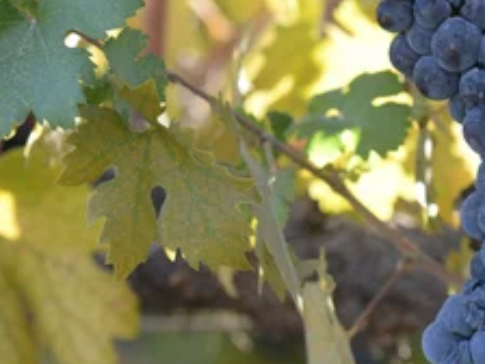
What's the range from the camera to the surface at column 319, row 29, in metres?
1.046 metres
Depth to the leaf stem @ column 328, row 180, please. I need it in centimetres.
83.8 centimetres
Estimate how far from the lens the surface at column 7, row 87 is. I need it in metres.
0.728 metres
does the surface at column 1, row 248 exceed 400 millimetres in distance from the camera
yes
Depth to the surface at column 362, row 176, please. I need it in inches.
37.0 inches
